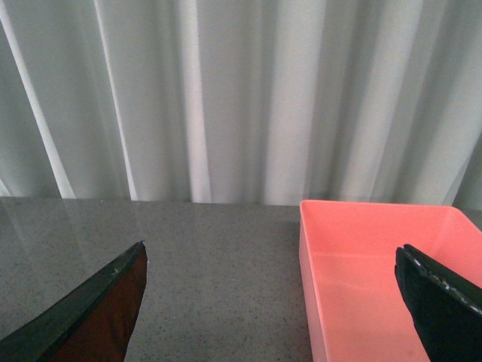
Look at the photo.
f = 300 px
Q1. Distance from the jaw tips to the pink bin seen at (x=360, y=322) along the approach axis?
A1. roughly 18.1 centimetres

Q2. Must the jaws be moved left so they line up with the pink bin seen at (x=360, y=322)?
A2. no

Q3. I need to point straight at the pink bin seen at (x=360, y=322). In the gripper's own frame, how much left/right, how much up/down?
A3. right 15.3 centimetres and down 29.4 centimetres

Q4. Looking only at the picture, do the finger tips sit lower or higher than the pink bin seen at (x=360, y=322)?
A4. higher

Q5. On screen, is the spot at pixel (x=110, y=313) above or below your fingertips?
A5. below

